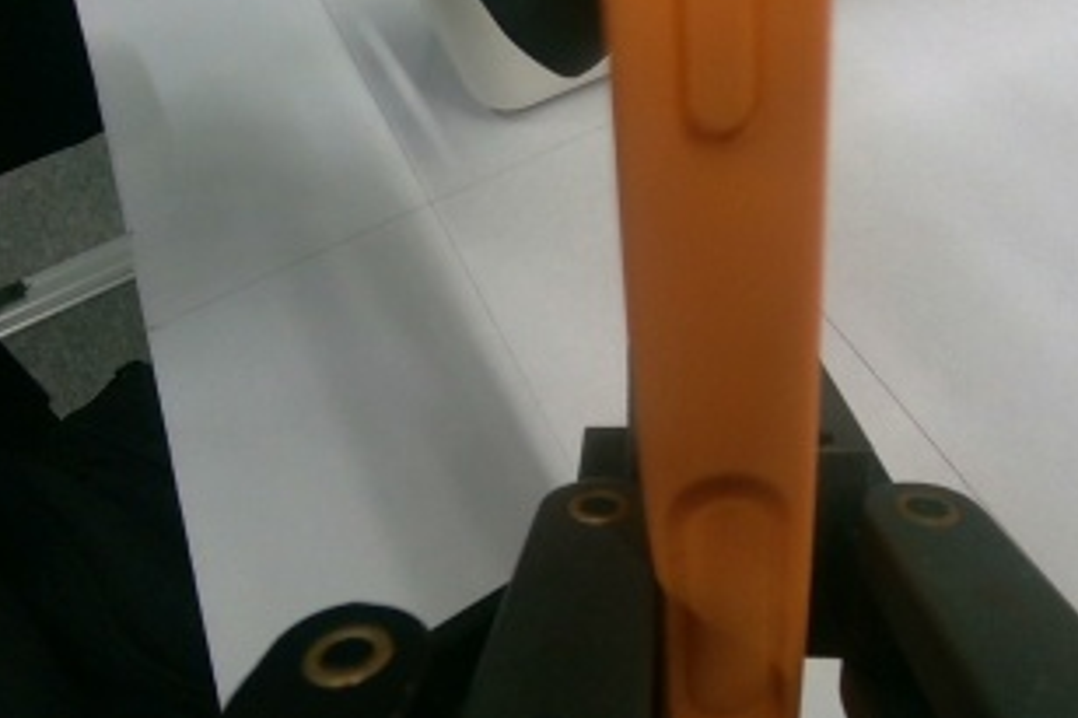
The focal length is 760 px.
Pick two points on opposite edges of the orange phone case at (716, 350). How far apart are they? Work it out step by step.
Physical size ≈ 1.4 cm
Edge pixels: (631, 350), (817, 350)
Size in pixels = 817 - 631 = 186 px
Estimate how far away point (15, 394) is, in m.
0.405
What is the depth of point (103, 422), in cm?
34.0
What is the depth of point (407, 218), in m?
0.279
